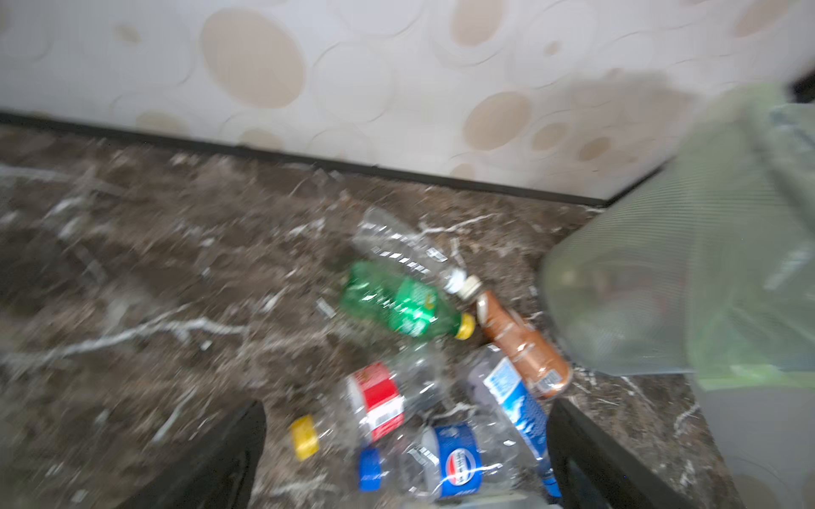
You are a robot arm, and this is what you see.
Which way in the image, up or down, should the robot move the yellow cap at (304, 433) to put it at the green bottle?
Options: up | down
up
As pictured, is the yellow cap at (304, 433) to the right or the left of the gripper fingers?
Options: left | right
left
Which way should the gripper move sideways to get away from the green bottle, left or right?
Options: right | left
right
